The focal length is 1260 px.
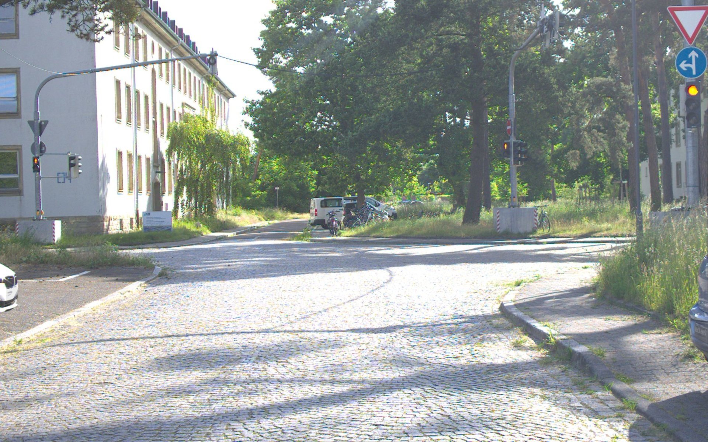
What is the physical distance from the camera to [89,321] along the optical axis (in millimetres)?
18080

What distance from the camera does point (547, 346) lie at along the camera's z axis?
43.7 feet

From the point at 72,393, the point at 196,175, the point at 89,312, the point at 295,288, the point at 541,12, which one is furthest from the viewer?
the point at 196,175

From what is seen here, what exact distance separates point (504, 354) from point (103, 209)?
151 ft

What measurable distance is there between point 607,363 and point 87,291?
44.3 ft

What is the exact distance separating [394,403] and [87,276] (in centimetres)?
1764

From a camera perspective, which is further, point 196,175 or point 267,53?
point 196,175

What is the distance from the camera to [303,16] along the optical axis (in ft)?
218

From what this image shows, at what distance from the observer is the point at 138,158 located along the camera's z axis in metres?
63.9

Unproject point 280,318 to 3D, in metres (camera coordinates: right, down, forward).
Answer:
(-0.93, 1.32, 16.35)

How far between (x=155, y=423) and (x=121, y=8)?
59.5 feet

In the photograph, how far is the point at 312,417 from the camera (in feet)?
29.0

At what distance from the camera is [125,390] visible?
10.5m

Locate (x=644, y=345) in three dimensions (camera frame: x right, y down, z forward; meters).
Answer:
(2.83, 1.24, 12.21)

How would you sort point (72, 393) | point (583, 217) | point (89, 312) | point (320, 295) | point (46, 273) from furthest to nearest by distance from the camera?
1. point (583, 217)
2. point (46, 273)
3. point (320, 295)
4. point (89, 312)
5. point (72, 393)

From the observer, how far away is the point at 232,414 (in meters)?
9.15

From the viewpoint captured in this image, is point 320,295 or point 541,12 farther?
point 541,12

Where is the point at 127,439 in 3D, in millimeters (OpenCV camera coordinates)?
(-1471, 1459, 8303)

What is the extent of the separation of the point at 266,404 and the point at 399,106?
43.7 meters

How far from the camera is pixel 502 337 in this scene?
1433 cm

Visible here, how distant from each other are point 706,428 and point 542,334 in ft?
18.7

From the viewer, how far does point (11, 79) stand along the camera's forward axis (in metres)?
57.0

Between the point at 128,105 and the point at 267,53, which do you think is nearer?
the point at 128,105
